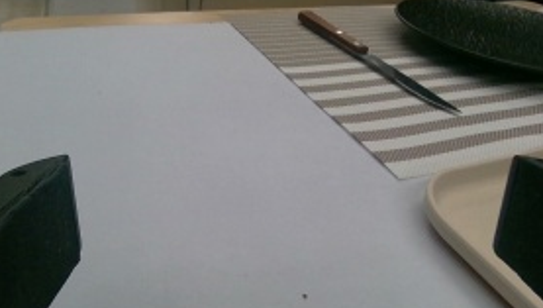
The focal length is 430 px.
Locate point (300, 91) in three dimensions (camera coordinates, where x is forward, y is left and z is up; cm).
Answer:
(32.0, -2.1, 4.6)

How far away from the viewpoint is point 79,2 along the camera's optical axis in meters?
2.531

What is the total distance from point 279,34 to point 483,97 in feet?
0.616

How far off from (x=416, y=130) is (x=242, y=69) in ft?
0.456

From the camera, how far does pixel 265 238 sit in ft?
0.631

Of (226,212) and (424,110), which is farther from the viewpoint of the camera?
(424,110)

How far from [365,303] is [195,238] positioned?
0.076 meters

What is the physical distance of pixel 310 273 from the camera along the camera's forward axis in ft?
0.587

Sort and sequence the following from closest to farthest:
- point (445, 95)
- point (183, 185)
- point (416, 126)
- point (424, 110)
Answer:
point (183, 185) → point (416, 126) → point (424, 110) → point (445, 95)

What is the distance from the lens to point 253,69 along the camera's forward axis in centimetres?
34.1

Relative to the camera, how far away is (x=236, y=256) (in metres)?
0.182

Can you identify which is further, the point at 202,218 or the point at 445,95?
the point at 445,95

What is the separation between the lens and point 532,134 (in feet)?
1.007

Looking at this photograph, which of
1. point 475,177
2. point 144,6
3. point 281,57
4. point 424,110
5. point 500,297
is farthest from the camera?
point 144,6

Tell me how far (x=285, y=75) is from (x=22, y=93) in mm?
190

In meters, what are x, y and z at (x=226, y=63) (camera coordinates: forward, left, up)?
(0.345, 0.037, 0.073)

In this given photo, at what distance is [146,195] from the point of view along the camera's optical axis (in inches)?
8.11

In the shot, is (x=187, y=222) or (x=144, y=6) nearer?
(x=187, y=222)

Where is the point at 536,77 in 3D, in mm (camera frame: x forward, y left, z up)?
(390, -231, 67)

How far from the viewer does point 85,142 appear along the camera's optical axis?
0.773ft

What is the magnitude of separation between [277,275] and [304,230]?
0.030 meters

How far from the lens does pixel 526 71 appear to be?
1.175 ft

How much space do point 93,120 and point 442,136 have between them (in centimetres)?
22.4
